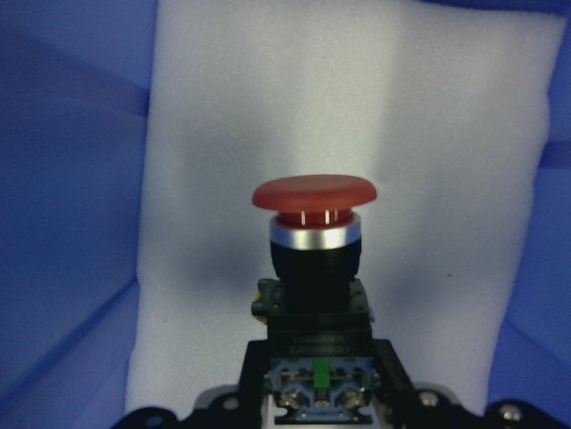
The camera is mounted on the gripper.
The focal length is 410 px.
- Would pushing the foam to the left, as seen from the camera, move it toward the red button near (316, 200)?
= yes
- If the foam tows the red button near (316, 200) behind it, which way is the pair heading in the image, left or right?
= right
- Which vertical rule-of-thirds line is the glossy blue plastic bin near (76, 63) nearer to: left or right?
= left
